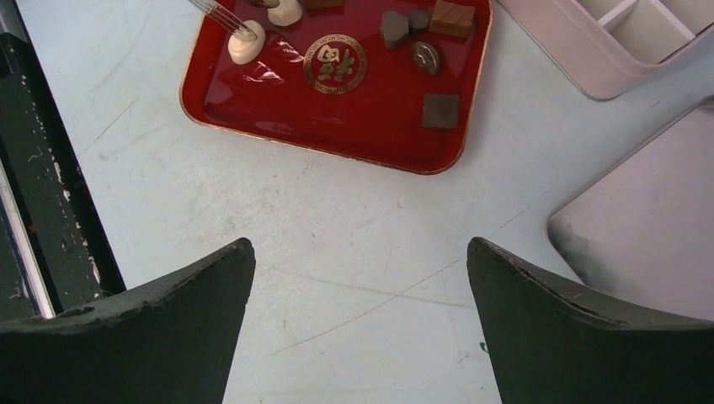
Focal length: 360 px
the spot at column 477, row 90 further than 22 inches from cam no
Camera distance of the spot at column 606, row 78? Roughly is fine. Maybe 27 centimeters.
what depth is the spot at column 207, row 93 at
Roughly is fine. Estimated at 32 centimeters.
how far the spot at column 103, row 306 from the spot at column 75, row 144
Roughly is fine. 33 centimeters
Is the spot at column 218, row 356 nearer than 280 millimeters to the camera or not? yes
